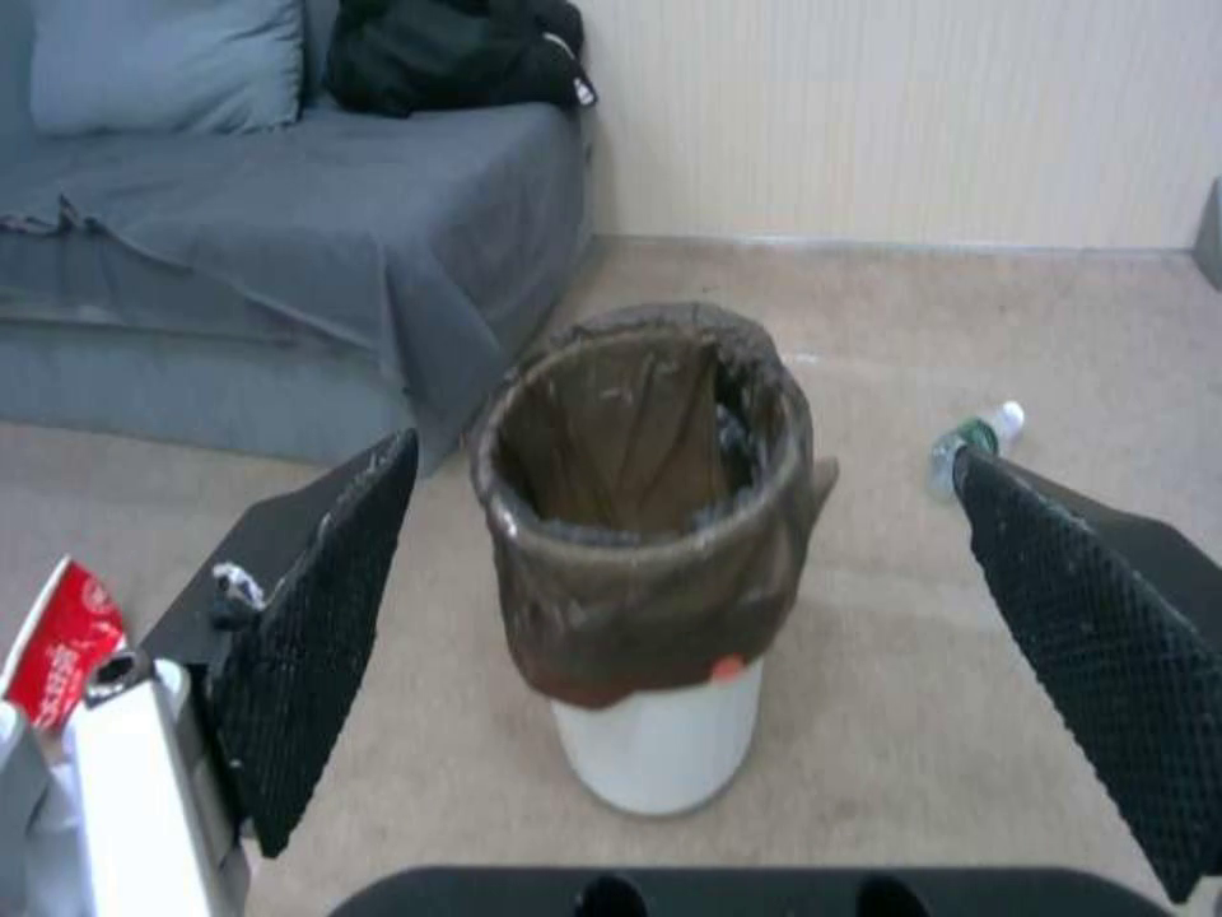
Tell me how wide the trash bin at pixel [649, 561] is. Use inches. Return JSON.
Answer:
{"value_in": 8.9}
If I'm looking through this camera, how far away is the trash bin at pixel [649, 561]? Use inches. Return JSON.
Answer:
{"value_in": 15.4}
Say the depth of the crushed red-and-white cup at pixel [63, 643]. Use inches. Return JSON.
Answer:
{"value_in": 27.1}
